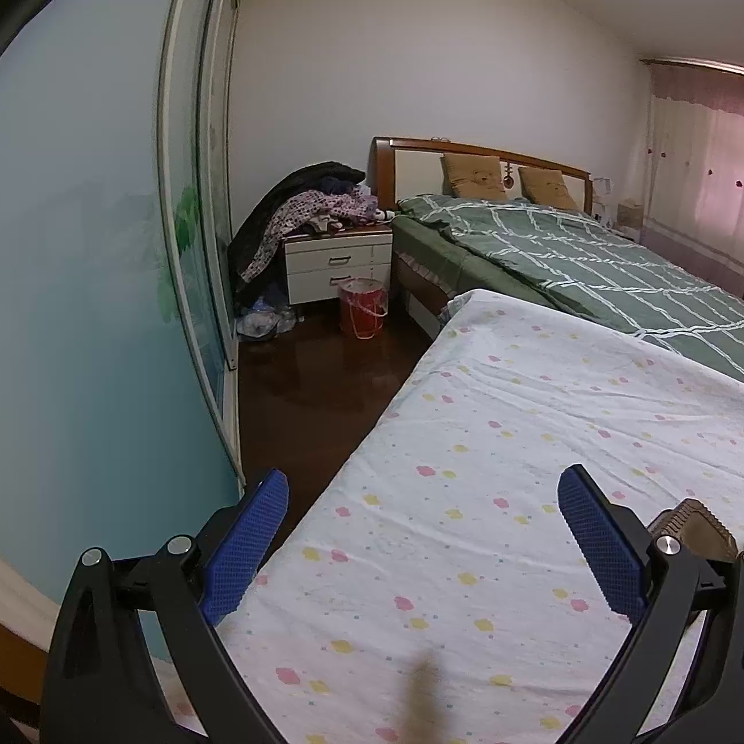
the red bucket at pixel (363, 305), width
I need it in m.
Roughly 0.235 metres.
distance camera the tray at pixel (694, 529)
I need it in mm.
The camera is 142 millimetres from the tray at pixel (694, 529).
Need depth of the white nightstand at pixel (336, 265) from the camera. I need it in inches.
It's roughly 69.1 inches from the lens.
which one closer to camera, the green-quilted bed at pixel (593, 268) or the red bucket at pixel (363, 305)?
The green-quilted bed is in front.
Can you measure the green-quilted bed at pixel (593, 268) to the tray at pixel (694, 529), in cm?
Looks like 145.5 centimetres.
